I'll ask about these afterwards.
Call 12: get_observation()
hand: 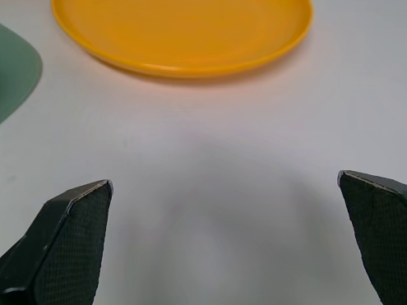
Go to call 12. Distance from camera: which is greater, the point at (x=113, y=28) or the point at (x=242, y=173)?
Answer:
The point at (x=113, y=28)
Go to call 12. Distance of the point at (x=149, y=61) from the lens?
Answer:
About 9.2 inches
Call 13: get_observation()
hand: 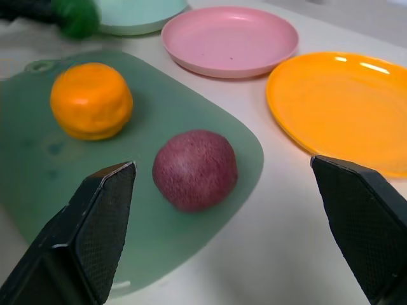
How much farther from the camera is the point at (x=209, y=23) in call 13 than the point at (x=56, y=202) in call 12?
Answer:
13.8 inches
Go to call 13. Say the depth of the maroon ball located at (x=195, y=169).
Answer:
About 6.6 inches
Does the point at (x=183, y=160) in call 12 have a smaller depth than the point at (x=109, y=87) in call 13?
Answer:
Yep
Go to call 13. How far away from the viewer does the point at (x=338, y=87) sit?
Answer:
About 12.3 inches
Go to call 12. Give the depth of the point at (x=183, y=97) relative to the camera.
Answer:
About 8.5 inches
